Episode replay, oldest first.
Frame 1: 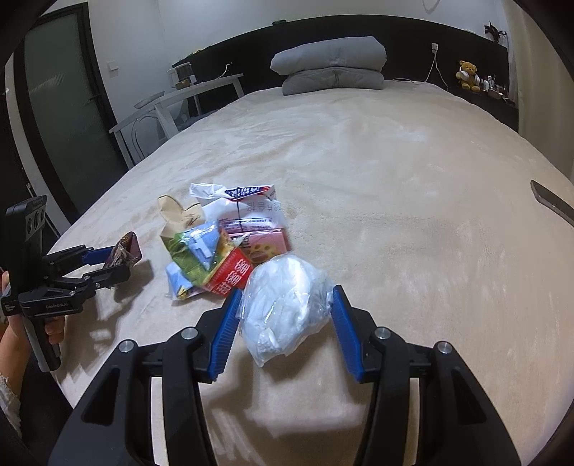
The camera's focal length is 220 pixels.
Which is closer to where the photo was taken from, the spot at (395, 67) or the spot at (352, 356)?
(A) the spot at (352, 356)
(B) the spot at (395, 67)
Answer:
(A)
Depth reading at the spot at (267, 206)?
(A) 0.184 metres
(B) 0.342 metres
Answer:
(A)
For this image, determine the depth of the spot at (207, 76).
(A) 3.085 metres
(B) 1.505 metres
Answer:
(B)
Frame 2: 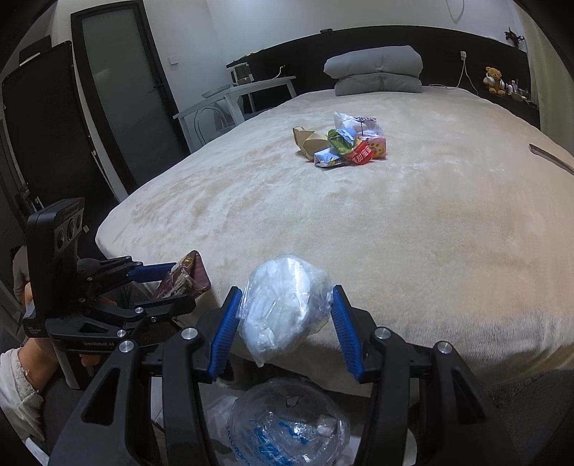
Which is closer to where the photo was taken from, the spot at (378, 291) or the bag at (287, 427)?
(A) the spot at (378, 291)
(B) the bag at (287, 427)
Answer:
(A)
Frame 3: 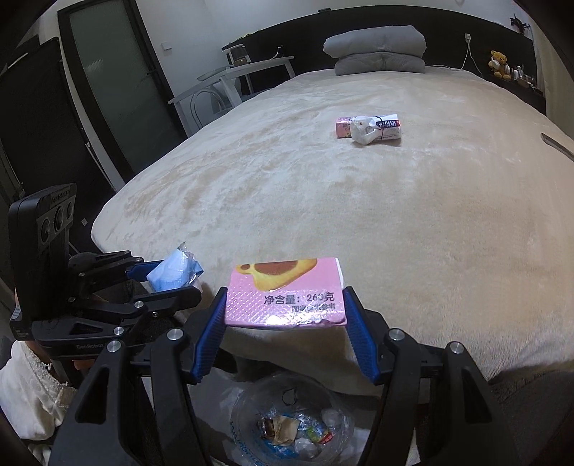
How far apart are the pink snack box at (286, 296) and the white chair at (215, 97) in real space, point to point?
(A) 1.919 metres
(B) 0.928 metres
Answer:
(A)
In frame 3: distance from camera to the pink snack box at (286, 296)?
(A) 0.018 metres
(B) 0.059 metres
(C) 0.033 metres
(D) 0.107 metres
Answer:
(D)
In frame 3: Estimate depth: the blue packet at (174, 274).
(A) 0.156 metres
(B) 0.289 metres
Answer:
(A)
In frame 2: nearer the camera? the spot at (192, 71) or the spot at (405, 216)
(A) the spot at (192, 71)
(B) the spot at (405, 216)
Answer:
(B)
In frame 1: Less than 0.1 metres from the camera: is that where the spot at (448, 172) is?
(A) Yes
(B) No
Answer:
(B)
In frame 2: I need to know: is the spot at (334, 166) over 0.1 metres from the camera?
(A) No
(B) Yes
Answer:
(B)
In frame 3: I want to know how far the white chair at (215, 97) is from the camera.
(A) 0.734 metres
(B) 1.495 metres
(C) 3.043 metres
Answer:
(B)
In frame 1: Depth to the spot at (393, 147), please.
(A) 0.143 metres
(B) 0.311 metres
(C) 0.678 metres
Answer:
(B)
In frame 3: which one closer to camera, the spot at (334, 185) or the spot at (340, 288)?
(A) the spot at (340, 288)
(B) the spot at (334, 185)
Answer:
(A)
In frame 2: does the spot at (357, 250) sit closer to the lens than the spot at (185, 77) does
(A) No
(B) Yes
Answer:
(B)
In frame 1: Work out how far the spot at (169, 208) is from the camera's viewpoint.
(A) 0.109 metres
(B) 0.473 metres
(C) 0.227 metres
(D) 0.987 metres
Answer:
(C)
